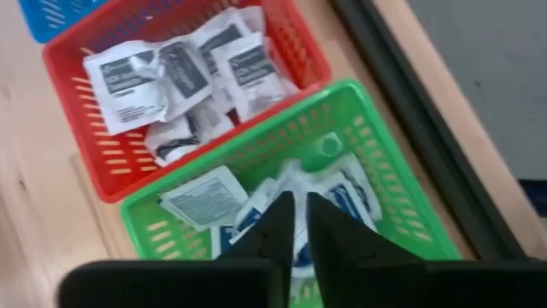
- Hey, how wide's the packet at (x=206, y=202)?
A) 0.37 metres B) 0.19 metres C) 0.05 metres D) 0.09 metres
- C
- Depth to the blue bin, please.
A) 0.20 metres B) 0.05 metres C) 0.10 metres
- A
- what's the real distance the blue bin at (x=52, y=15) to the packet at (x=206, y=202)
A) 0.17 metres B) 0.25 metres
- A
